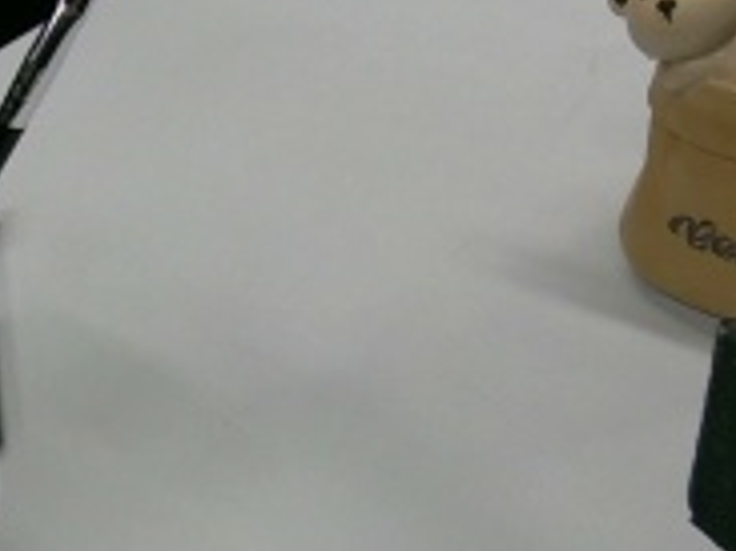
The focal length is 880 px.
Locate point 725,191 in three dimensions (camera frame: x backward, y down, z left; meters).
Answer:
(-0.238, -0.021, -0.091)

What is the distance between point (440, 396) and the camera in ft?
0.875

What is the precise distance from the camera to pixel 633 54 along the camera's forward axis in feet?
1.284

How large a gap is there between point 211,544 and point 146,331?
98mm

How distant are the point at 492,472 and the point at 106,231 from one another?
20.3cm

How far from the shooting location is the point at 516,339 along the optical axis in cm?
27.9

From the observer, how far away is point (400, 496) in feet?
0.793

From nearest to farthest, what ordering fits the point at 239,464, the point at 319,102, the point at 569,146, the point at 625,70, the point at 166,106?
the point at 239,464
the point at 569,146
the point at 625,70
the point at 319,102
the point at 166,106

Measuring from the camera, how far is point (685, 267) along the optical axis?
0.858ft

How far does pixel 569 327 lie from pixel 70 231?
21.5cm

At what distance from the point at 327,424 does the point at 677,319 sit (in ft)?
0.359

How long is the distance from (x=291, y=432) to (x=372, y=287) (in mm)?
67

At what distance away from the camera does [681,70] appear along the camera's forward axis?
0.753 feet

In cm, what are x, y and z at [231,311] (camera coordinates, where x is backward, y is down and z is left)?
(-31.2, 1.3, 5.0)

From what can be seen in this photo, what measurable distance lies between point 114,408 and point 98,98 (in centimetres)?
23.1

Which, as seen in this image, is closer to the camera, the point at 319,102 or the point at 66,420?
the point at 66,420

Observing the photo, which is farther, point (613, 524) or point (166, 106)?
point (166, 106)

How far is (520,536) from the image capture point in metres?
0.227

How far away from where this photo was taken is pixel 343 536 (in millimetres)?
235

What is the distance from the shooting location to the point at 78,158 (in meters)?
0.417

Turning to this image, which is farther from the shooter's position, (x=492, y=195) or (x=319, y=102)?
(x=319, y=102)

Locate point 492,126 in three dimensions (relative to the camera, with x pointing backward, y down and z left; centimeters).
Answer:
(-37.0, -6.1, -5.0)

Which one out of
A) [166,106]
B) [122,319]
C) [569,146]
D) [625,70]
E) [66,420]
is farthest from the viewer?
[166,106]
